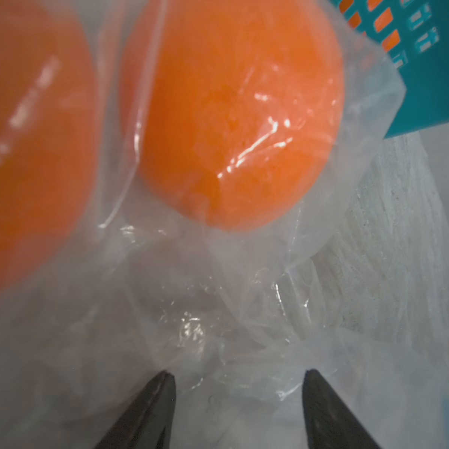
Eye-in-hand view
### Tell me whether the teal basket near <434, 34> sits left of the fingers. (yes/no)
No.

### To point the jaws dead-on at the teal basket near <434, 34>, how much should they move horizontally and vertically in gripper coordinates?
Right: 3.5 inches / up: 4.4 inches.

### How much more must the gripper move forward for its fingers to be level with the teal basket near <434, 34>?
3.1 inches.

